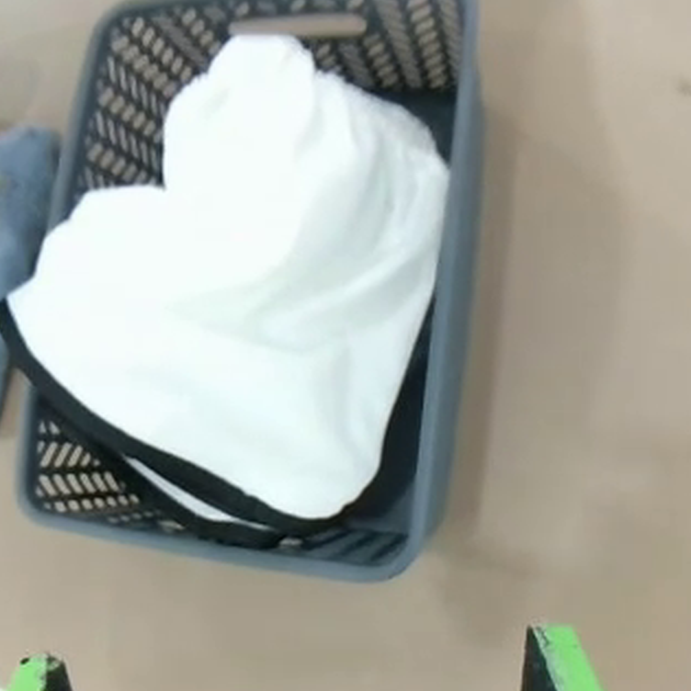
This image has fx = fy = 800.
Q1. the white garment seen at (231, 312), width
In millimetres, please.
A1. 165 mm

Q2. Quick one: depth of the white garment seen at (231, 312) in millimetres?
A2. 349 mm

